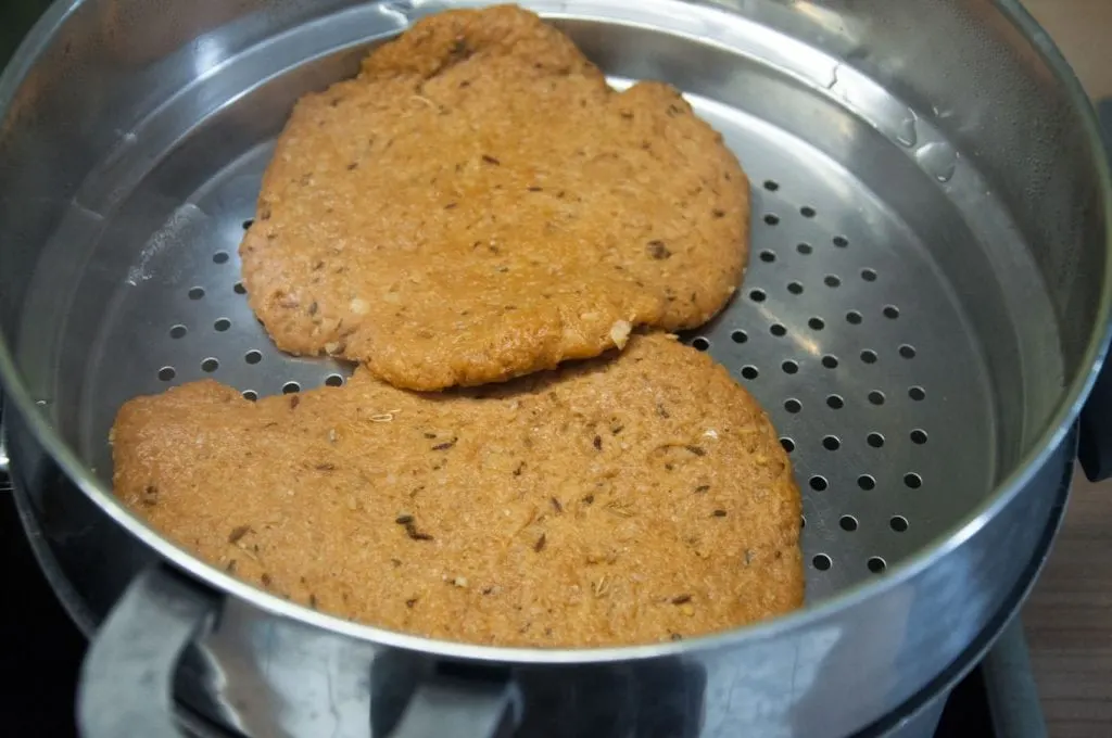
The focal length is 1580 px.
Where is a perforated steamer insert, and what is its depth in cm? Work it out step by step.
Pixel: (776, 336)
Edges: (123, 283), (983, 370)
Apparent size = √((983 − 123)² + (370 − 283)²) = 864 px
Actual size ≈ 20.8 cm
Depth = focal length × actual size / apparent size = 1580 × 20.8 / 864 = 38.0 cm
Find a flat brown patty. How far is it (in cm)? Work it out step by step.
Pixel: (487, 497)
Edges: (119, 480), (797, 513)
Apparent size = √((797 − 119)² + (513 − 480)²) = 679 px
Actual size ≈ 14.6 cm
Depth = focal length × actual size / apparent size = 1580 × 14.6 / 679 = 34.0 cm
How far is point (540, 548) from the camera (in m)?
0.330
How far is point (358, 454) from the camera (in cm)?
34.4
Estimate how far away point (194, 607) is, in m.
0.280
